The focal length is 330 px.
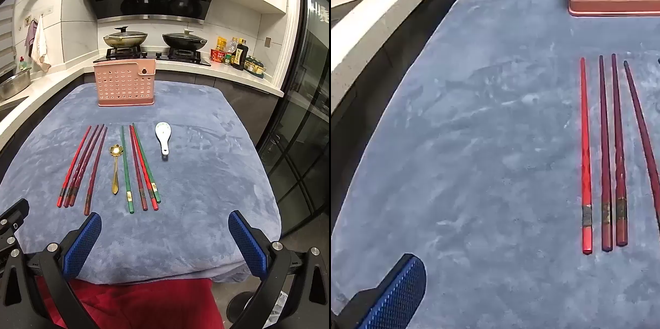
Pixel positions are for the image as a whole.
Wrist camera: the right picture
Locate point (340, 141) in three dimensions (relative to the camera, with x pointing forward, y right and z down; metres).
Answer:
(0.411, -0.208, -0.029)

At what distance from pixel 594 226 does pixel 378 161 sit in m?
0.241

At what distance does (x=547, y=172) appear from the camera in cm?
29.2

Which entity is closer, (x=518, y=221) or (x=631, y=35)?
(x=518, y=221)

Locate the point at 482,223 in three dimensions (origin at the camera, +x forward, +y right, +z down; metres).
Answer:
(0.279, -0.012, 0.050)

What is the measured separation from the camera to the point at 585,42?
40.0cm

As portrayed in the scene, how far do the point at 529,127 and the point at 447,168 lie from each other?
0.091 m

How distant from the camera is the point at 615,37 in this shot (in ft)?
1.295

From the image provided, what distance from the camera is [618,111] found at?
1.029 feet

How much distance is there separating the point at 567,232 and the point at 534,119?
0.427 ft

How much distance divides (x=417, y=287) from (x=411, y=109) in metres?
0.318

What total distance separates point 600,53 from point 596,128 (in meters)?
0.127

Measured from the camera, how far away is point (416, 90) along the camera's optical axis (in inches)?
16.62

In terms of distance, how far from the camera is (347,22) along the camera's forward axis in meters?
0.491

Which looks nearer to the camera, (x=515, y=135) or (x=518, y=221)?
(x=518, y=221)

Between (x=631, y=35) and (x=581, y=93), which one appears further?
(x=631, y=35)

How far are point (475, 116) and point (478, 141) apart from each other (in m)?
0.037

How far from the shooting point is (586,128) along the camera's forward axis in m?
0.309

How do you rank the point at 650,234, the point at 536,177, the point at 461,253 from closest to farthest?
the point at 650,234
the point at 461,253
the point at 536,177

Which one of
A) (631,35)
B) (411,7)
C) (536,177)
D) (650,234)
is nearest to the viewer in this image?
(650,234)

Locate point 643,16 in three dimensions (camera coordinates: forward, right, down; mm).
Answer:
(415, 207, -217)

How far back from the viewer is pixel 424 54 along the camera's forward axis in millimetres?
477

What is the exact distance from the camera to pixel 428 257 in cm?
27.3
